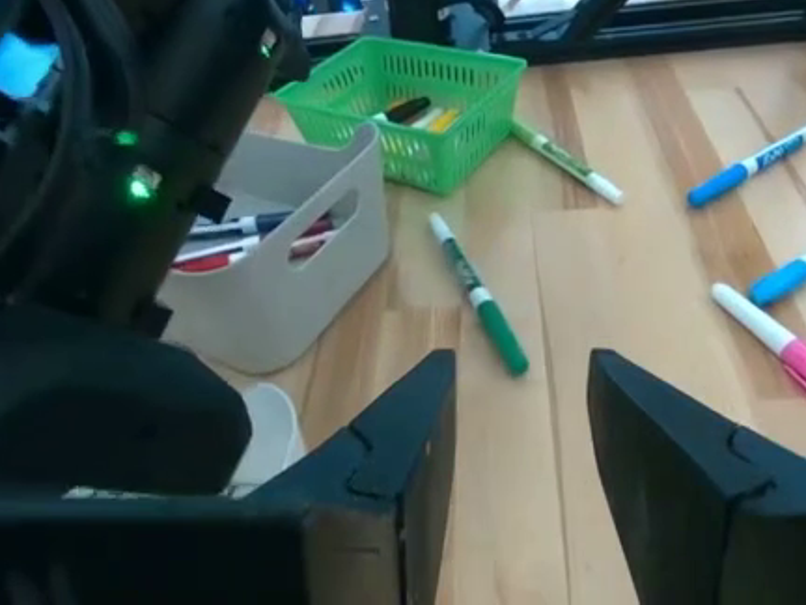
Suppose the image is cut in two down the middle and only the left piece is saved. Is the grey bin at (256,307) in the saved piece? yes
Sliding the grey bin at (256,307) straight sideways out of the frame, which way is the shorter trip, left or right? left
